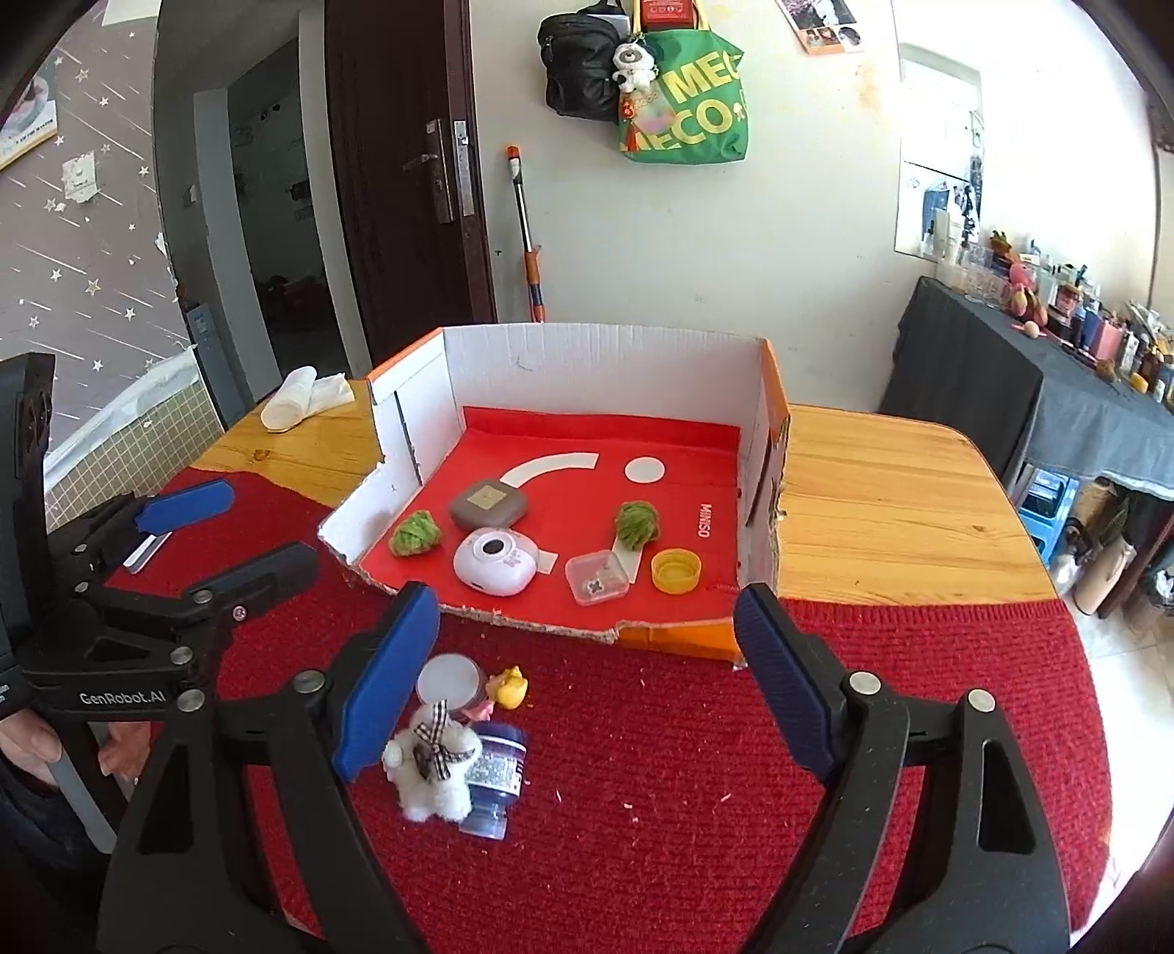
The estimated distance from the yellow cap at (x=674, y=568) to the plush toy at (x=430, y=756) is 17.9 cm.
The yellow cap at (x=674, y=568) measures 3.0 cm across.
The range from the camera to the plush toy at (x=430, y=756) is 16.9 cm.
